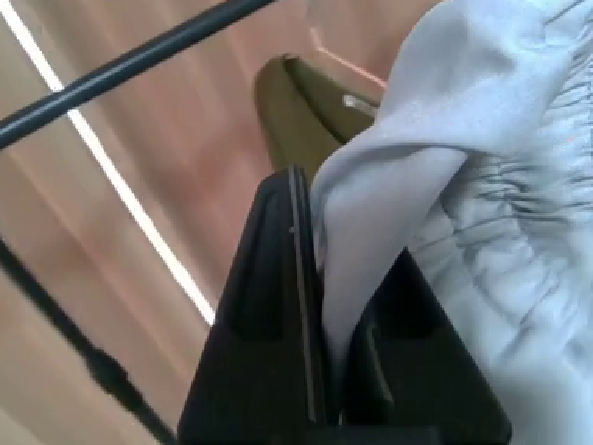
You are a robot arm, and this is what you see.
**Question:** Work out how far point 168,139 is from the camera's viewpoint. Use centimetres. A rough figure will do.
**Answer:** 70

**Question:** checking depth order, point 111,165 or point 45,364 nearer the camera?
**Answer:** point 111,165

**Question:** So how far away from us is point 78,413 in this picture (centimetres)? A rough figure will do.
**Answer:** 87

